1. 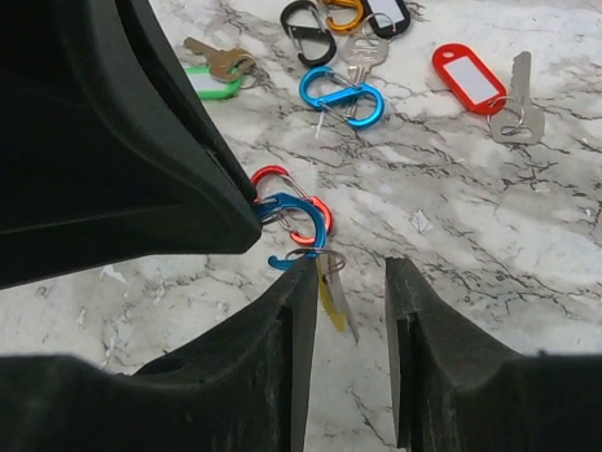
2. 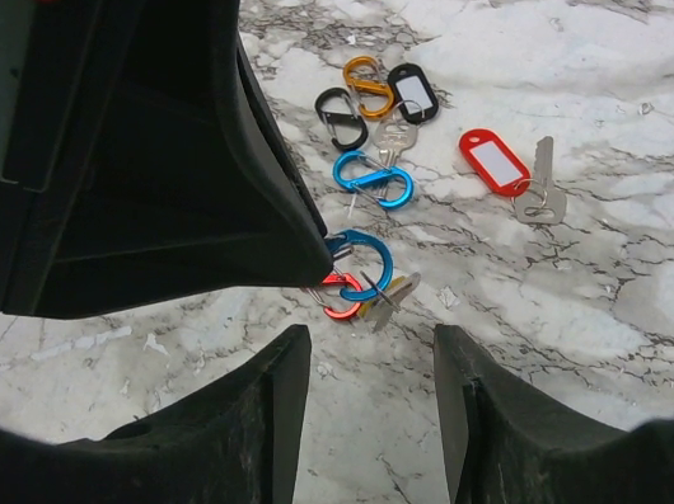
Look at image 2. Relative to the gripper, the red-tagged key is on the right.
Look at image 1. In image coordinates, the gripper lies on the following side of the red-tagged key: left.
